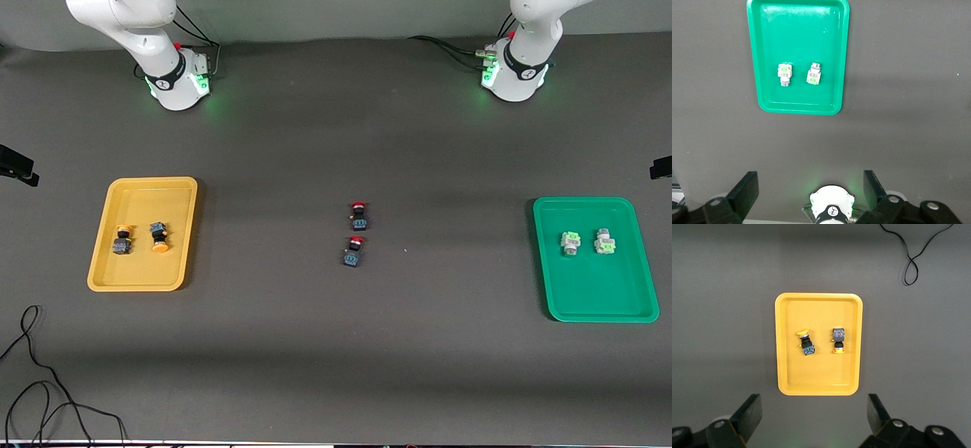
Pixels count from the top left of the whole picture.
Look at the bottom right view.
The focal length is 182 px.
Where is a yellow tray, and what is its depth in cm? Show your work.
Location: (816, 312)
Edge pixels: (818, 293), (818, 395)
Size in the image = 395 - 293 = 102 px
Actual size ≈ 33.5 cm
Depth = focal length * actual size / size in the image = 182 * 33.5 / 102 = 59.8 cm
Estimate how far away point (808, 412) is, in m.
0.645
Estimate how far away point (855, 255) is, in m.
0.545
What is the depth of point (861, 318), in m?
0.556
